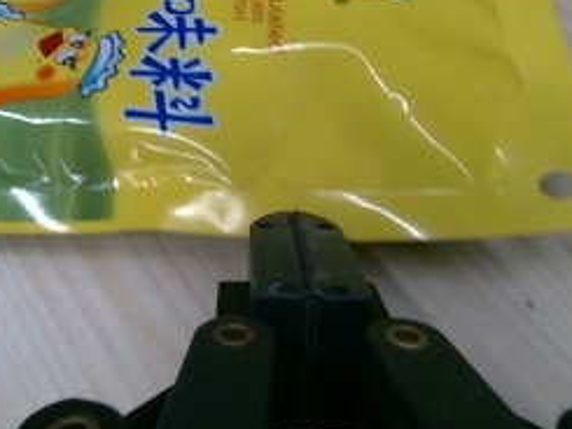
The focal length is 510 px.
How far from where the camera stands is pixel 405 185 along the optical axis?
0.377 feet

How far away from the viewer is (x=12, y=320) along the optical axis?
0.380 ft

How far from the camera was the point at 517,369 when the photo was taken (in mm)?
112

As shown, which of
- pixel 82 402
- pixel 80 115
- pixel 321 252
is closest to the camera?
pixel 82 402

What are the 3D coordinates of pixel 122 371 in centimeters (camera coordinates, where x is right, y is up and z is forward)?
(-3.7, -3.6, 11.2)

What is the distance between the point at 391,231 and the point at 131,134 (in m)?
0.061

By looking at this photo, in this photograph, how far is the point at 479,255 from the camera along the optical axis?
0.396 ft

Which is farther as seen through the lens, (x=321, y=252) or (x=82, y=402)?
(x=321, y=252)

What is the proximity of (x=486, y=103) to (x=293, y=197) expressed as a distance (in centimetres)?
5.6

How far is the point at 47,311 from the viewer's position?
0.117 meters

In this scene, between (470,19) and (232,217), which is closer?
(232,217)

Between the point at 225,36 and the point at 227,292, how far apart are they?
2.46 inches

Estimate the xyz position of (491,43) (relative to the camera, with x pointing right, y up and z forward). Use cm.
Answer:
(4.9, 4.1, 12.6)

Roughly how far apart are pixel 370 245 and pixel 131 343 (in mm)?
60

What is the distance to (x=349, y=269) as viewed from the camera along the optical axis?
78 mm

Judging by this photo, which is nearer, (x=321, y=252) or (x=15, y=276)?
(x=321, y=252)

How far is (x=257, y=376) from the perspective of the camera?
60 millimetres

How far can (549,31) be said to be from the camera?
0.133 meters

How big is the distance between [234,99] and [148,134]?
0.021 m

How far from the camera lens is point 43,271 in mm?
120

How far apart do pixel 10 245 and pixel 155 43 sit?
6.2 cm

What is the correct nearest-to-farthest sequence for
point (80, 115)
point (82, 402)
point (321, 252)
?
point (82, 402), point (321, 252), point (80, 115)

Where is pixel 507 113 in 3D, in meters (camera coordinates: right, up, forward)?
(0.050, 0.023, 0.121)
